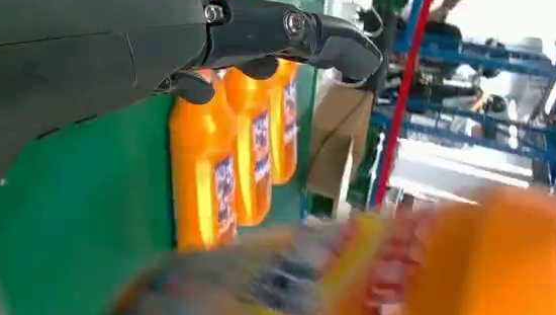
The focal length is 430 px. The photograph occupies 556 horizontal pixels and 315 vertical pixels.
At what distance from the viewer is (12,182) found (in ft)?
1.085

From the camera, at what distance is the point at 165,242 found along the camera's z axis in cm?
56.4

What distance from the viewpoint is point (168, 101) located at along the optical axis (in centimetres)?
50.2

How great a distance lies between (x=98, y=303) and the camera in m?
0.462

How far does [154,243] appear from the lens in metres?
0.538

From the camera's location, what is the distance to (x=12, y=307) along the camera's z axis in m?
0.352
